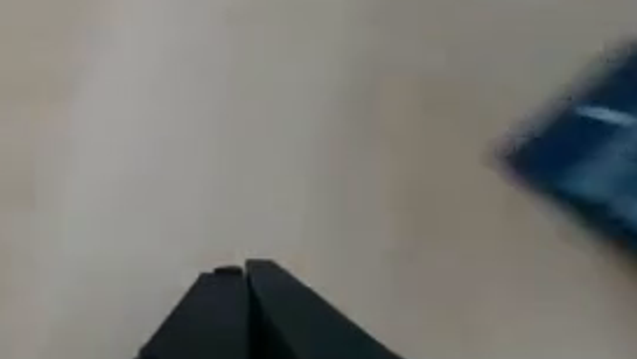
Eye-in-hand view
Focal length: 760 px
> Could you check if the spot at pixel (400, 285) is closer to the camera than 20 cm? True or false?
true
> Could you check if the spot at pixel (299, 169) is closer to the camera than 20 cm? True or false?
true
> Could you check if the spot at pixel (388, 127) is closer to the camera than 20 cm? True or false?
true
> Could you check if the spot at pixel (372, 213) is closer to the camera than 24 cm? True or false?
true
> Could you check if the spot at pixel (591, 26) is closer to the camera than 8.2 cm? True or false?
false
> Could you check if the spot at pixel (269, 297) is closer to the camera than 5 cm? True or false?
false
